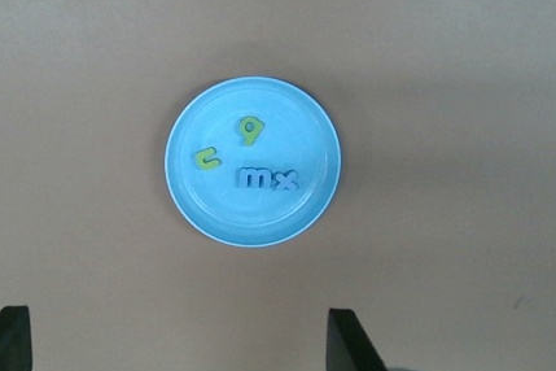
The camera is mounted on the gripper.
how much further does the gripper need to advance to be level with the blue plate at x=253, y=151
431 mm.
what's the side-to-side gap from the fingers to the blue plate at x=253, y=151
Right by 60 mm.
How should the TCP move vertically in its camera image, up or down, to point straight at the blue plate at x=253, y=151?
Up.
